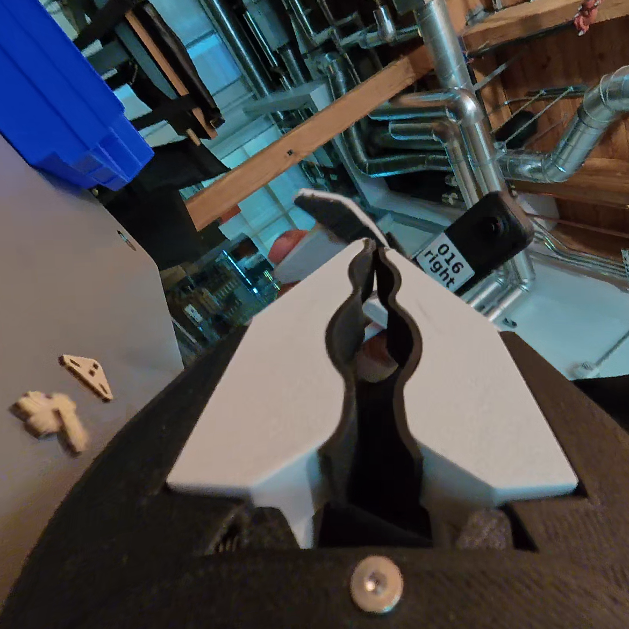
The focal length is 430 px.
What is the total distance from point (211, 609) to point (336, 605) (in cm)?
1.4

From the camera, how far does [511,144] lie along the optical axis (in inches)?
122.37

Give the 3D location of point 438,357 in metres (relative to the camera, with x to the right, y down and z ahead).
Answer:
(0.026, 0.009, 0.085)

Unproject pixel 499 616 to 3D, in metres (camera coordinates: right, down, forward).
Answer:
(0.021, 0.033, 0.047)

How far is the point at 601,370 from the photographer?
2514mm

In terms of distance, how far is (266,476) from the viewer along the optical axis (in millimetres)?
69

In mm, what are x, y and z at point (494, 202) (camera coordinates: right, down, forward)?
(123, -76, 272)

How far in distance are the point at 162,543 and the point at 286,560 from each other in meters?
0.018

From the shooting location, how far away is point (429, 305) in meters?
0.100

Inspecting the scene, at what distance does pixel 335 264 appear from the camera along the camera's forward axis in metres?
0.118

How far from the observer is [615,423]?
0.068m

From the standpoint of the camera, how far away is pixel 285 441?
74 millimetres

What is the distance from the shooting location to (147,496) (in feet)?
0.228

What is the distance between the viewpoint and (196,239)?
2.682 m
